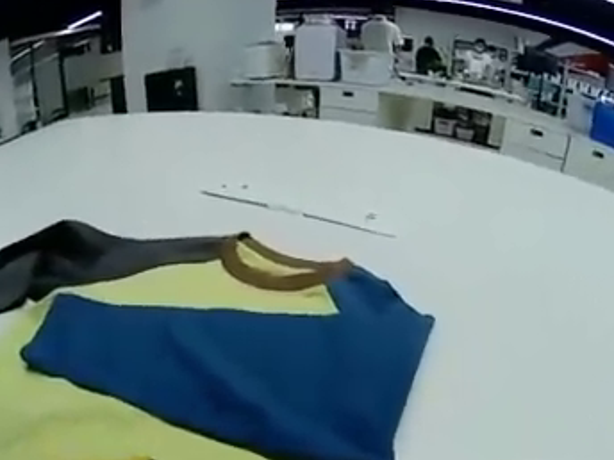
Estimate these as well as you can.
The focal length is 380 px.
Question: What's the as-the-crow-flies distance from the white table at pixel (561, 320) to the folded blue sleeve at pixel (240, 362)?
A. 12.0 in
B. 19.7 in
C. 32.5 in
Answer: A.

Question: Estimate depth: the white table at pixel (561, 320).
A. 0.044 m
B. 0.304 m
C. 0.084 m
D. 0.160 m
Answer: B.

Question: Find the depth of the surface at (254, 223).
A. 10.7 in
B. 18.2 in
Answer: B.

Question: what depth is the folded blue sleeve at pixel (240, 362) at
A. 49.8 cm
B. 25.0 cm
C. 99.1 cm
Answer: B.

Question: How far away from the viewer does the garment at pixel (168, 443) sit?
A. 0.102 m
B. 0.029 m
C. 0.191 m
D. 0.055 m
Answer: C.

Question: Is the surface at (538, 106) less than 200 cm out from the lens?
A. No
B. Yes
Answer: A.

